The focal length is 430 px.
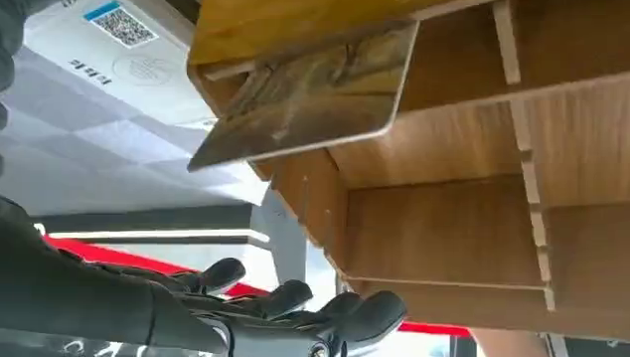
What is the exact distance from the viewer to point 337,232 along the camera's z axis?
0.761 ft

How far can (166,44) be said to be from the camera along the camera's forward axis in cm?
20.0

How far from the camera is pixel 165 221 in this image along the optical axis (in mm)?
3224

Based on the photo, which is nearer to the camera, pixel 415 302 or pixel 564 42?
pixel 564 42

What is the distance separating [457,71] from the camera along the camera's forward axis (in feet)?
0.431

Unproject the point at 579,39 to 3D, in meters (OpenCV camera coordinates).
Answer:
(0.068, -0.036, 0.115)

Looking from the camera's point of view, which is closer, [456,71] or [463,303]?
[456,71]

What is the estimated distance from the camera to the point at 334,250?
0.227m

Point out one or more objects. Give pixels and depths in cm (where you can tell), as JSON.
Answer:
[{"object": "wooden rack", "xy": [567, 201], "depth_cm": 21.0}, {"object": "card", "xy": [309, 95]}]

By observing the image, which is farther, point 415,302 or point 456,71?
point 415,302

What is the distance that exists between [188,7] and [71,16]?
0.167ft

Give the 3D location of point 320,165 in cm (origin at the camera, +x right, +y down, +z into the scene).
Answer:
(0.2, -0.7, 22.6)

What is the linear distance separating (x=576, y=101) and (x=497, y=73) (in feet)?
0.214

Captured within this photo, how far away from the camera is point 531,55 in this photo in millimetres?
119

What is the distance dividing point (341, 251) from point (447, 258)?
55 mm

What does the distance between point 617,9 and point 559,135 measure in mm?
76

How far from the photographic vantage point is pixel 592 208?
20.7 centimetres

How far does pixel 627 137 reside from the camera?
176 mm
